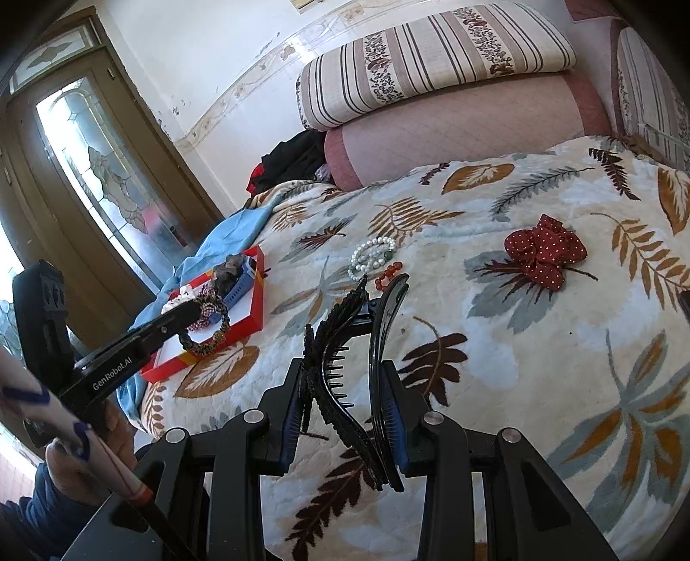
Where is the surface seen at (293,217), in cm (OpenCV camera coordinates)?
(-12.8, -21.6, 68.1)

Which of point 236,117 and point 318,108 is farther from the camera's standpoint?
point 236,117

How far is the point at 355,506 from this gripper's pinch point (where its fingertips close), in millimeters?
110

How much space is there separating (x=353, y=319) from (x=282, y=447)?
70mm

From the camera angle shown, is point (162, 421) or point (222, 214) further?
point (222, 214)

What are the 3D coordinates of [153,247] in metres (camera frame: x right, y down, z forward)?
(-0.912, -0.243, 1.038)

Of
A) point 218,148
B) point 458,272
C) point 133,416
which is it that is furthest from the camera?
point 218,148

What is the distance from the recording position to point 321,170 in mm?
770

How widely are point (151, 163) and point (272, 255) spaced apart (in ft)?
3.627

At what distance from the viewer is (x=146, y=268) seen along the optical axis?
1.010 m

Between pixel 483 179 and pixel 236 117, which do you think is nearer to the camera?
pixel 483 179

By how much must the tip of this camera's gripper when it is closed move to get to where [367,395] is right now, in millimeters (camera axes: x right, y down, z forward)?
(21, 45, 81)

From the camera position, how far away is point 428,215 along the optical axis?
0.370 m

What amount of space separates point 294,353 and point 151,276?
1.141 m

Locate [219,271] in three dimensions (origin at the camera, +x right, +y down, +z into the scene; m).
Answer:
(-0.215, -0.046, 0.433)

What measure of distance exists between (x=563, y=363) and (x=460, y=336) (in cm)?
9.4

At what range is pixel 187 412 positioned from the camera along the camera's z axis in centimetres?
29.6

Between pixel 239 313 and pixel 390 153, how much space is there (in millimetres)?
516

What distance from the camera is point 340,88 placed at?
509mm

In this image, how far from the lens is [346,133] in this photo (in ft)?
2.030

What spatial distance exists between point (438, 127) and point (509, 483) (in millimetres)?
655

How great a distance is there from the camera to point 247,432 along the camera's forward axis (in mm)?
67

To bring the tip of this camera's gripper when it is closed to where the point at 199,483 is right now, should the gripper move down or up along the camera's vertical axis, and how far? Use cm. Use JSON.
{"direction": "down", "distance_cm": 2.0}

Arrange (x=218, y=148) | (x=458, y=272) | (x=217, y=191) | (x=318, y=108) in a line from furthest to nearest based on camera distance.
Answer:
(x=217, y=191)
(x=218, y=148)
(x=318, y=108)
(x=458, y=272)

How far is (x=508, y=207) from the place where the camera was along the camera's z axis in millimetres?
299

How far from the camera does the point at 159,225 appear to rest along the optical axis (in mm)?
1062

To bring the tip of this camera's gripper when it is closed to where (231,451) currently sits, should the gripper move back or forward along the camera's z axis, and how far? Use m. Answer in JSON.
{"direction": "back", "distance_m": 0.071}
